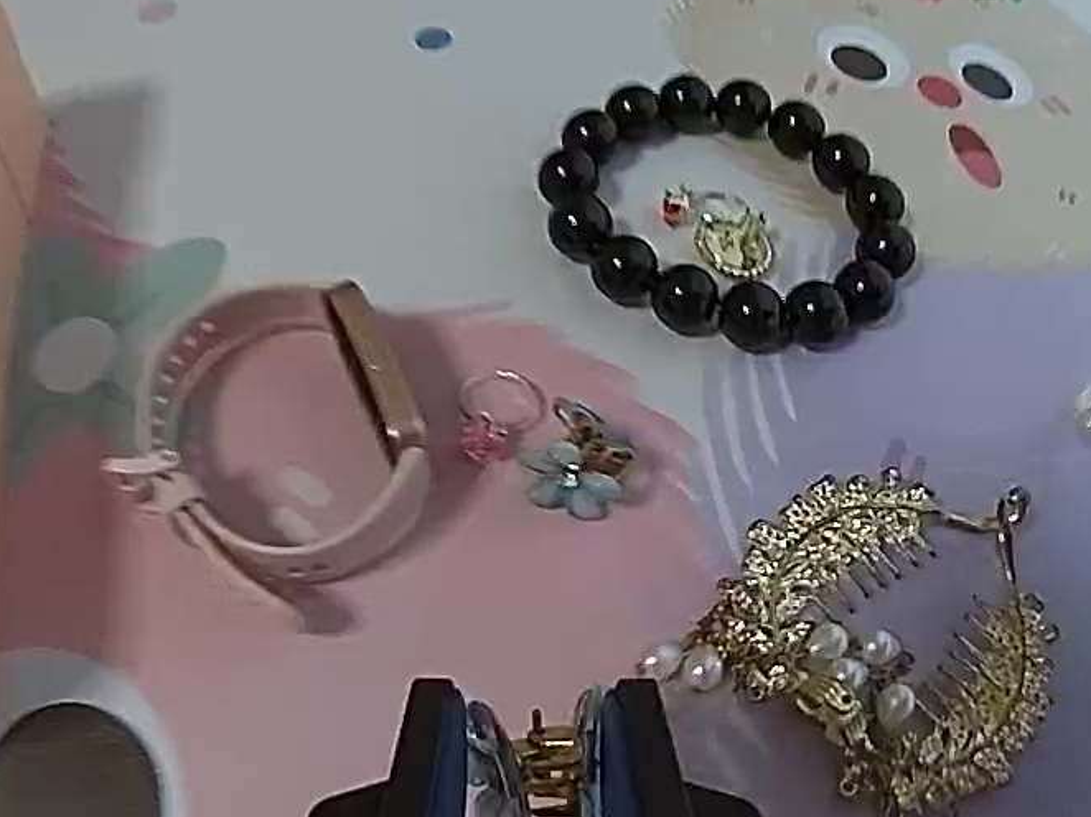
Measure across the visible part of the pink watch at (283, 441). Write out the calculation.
Physical span ≈ 5.6 cm
Edge pixels: (198, 549), (377, 323)
Apparent span = √((377 − 198)² + (549 − 323)²) = 288 px
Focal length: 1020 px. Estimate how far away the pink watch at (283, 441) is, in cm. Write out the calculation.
Depth = focal length × physical span ÷ apparent span = 1020 × 5.6 ÷ 288 = 19.8 cm
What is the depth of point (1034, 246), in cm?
25.1
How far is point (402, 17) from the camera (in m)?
0.281
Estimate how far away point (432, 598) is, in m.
0.199
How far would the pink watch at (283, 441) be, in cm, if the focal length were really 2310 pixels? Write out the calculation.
Depth = focal length × physical span ÷ apparent span = 2310 × 5.6 ÷ 288 = 44.9 cm
